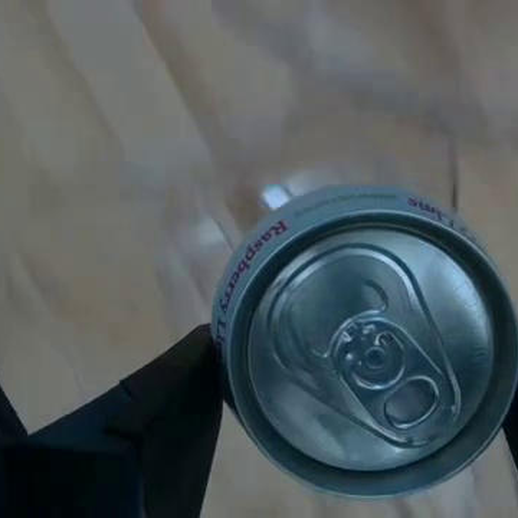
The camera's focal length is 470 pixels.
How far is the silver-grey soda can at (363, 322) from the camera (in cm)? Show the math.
Real span ≈ 5.8 cm
Edges: (327, 189), (410, 490)
Span in the image = √((410 − 327)² + (490 − 189)²) = 312 px
Depth = focal length × real span / span in the image = 470 × 5.8 / 312 = 8.7 cm
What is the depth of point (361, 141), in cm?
26.0
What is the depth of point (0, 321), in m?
0.299
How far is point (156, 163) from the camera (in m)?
0.276
